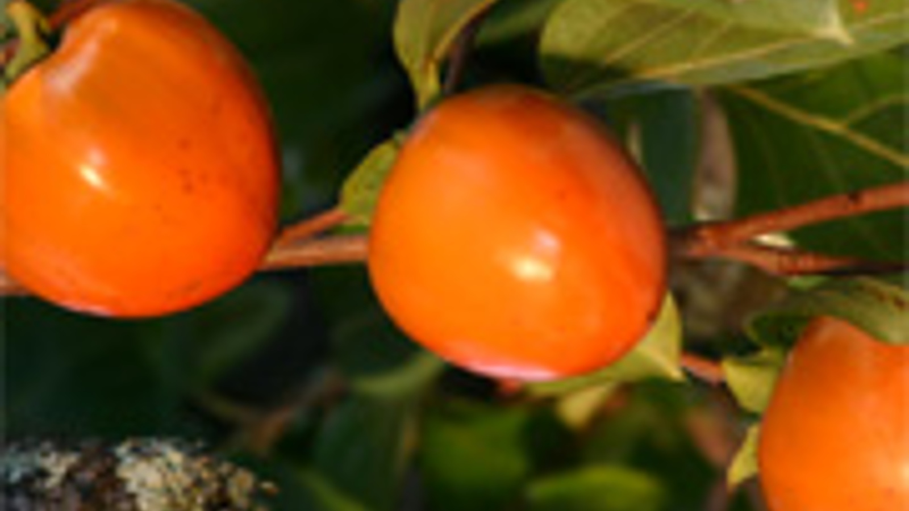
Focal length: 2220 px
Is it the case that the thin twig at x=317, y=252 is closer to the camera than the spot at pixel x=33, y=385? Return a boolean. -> true
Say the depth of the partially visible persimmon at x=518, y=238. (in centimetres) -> 41.1 cm
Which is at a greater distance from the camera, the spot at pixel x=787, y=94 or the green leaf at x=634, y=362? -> the spot at pixel x=787, y=94
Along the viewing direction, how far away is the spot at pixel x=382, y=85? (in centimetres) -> 67.2 cm
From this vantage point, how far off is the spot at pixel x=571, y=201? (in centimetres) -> 41.1 cm
